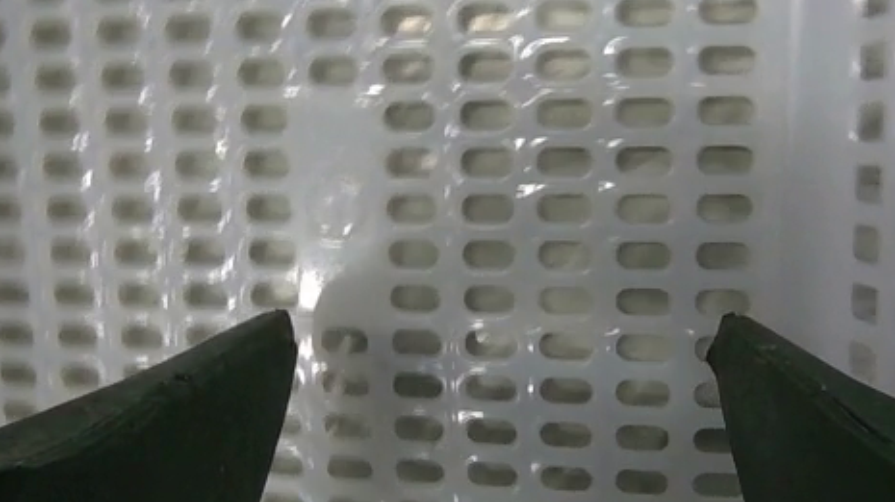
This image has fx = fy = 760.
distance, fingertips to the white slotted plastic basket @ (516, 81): 0.053 meters
